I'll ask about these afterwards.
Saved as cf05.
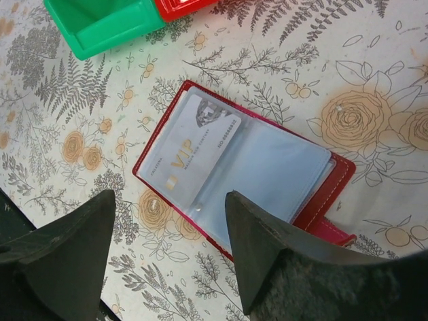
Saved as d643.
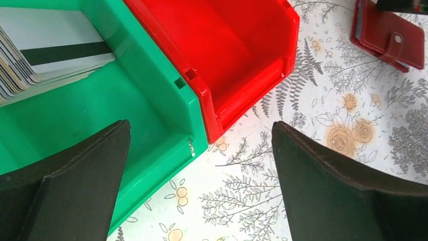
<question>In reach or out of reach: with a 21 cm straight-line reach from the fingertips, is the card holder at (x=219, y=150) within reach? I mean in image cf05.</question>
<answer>Yep</answer>
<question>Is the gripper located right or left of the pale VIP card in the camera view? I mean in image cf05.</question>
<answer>Left</answer>
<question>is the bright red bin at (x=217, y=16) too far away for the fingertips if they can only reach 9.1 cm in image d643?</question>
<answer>Yep</answer>
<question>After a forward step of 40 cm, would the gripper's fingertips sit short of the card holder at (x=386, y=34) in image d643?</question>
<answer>Nope</answer>
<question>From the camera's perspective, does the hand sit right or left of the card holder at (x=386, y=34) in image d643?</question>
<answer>Left</answer>
